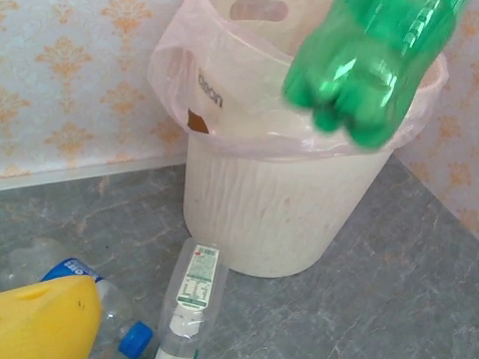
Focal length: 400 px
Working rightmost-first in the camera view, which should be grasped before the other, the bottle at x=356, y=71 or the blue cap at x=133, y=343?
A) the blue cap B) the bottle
B)
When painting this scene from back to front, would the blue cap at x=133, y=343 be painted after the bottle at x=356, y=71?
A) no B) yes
A)
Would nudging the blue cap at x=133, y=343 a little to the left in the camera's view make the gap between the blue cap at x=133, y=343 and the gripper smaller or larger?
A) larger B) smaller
A)
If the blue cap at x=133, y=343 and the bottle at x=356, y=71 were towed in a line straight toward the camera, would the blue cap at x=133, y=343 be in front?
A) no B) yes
A)
